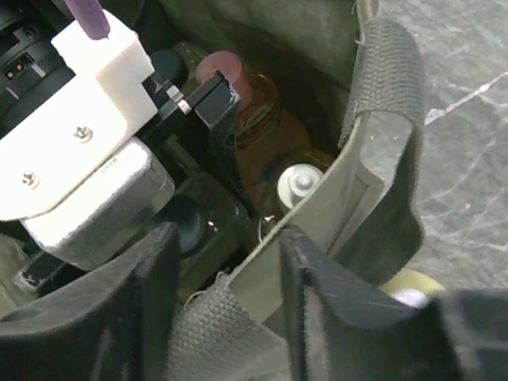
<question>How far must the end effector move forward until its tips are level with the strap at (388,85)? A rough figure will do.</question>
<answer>~4 centimetres</answer>
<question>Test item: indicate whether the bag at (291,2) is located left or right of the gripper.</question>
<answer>right</answer>
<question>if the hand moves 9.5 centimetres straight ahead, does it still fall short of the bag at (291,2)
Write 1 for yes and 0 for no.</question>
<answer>1</answer>
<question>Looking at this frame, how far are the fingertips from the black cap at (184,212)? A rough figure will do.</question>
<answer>~11 centimetres</answer>
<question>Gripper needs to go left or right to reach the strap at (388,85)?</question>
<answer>right</answer>
